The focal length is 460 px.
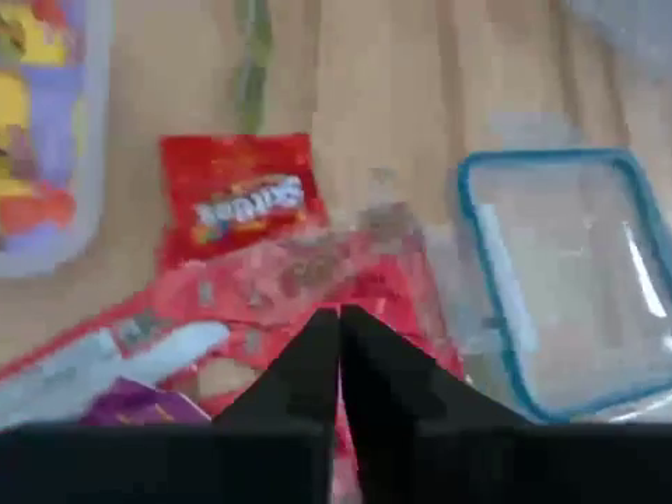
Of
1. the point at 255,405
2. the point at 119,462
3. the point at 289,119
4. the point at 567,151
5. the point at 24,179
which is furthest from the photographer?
the point at 567,151

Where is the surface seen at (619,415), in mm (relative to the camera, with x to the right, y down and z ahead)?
(176, 102, 295)

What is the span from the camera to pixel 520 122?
0.343 m

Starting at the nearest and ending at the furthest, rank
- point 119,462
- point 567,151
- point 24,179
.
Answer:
1. point 119,462
2. point 24,179
3. point 567,151

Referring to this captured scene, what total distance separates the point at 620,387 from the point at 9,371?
13.56 inches

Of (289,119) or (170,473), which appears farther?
(289,119)

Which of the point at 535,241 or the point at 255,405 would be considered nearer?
the point at 255,405

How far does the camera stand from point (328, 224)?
259 millimetres

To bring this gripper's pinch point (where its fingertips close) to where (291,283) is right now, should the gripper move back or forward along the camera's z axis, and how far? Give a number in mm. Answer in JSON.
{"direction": "forward", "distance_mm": 130}

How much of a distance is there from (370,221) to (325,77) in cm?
9.9

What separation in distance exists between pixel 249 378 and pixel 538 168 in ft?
0.825

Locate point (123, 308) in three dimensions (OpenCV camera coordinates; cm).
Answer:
(-9.9, 2.7, 20.5)

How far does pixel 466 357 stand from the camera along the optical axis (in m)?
0.267

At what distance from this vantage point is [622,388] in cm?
30.2

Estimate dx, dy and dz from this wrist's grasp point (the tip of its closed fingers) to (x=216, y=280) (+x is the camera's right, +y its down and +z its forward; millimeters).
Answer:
(-63, -4, 116)

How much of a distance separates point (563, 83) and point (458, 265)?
200 mm

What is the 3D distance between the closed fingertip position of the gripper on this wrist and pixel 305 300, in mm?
132

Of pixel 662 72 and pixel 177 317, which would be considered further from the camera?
pixel 662 72

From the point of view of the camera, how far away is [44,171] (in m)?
0.210

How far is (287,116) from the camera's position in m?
0.270

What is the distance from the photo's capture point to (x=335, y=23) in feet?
1.005

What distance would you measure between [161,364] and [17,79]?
16.2 cm

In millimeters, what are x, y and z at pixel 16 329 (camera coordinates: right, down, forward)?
(-140, 34, 187)

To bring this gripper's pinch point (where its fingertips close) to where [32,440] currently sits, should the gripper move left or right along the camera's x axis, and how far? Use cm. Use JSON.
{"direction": "left", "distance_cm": 2.5}

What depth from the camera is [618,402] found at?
297 millimetres

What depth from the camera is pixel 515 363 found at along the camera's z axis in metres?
0.271

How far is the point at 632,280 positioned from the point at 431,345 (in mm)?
176
